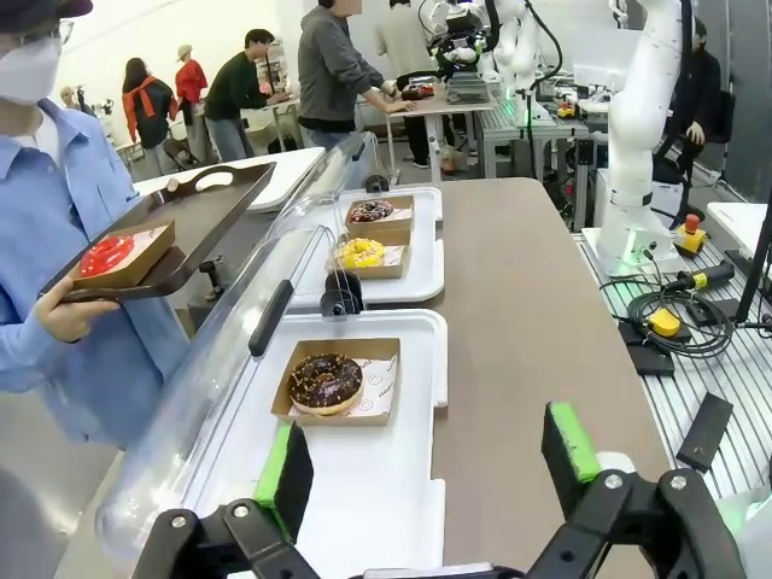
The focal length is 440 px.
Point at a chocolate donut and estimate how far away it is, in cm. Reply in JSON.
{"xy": [326, 382], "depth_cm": 51.9}
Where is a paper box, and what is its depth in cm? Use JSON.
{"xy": [376, 355], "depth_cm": 57.3}
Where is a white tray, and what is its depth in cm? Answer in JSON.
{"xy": [376, 506], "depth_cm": 39.9}
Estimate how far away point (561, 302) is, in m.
0.64
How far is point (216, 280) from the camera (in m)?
1.65
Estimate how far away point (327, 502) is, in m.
0.41
